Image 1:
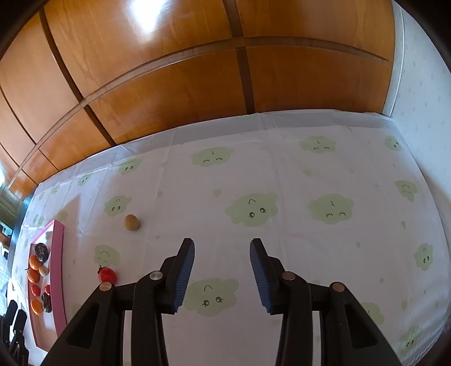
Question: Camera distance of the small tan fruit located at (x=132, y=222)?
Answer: 8.9 in

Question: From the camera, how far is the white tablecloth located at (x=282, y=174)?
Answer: 9.4 in

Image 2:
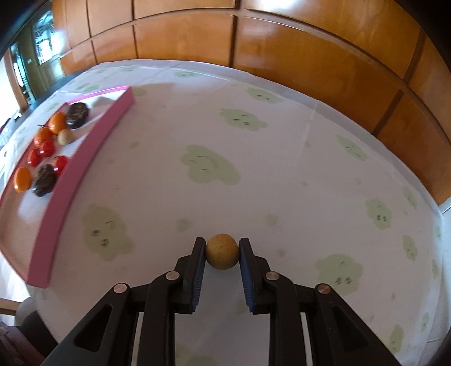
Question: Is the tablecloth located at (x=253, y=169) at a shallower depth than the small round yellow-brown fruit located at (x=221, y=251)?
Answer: No

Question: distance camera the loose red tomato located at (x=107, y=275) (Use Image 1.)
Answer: 7.2 in

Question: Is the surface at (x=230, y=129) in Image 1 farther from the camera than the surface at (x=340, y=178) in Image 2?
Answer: Yes

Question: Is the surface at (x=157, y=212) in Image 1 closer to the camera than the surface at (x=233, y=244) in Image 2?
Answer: No

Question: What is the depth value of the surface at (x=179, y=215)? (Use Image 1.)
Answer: 9.3 in

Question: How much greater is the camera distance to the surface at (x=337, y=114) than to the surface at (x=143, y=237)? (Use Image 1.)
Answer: 2.3 in

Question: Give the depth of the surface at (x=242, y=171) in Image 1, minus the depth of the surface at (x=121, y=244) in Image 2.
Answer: 4.9 in

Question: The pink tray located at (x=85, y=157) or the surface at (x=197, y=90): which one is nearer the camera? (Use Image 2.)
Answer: The pink tray located at (x=85, y=157)

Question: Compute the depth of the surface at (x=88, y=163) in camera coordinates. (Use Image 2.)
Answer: 6.2 in

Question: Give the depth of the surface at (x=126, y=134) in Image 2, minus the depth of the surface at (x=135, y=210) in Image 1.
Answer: -2.4 in

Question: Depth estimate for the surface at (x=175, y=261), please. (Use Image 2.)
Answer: 5.1 in

